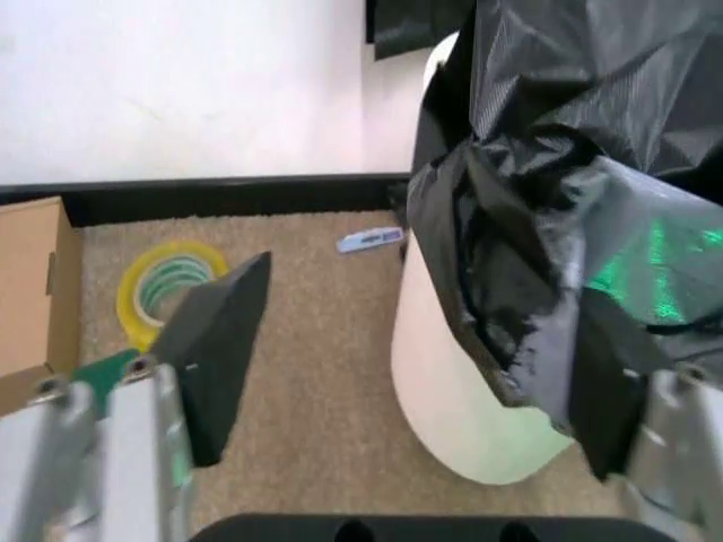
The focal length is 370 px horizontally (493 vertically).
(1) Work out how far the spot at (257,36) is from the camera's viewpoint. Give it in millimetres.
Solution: 419 millimetres or so.
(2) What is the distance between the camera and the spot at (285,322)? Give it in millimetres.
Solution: It's 467 millimetres away.
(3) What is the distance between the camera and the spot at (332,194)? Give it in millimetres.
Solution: It's 558 millimetres away.
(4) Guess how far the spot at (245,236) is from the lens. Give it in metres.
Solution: 0.527 metres from the camera.
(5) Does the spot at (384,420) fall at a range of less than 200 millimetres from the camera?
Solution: no
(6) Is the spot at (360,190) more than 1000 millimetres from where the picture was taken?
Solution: no
